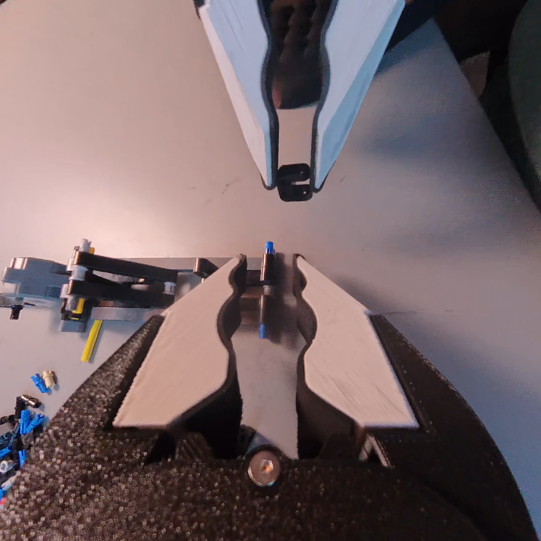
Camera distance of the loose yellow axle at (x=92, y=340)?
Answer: It's 0.196 meters away.
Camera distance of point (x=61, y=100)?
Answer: It's 0.303 meters away.
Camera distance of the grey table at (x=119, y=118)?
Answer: It's 0.266 meters away.
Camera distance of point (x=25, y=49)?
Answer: It's 0.358 meters away.
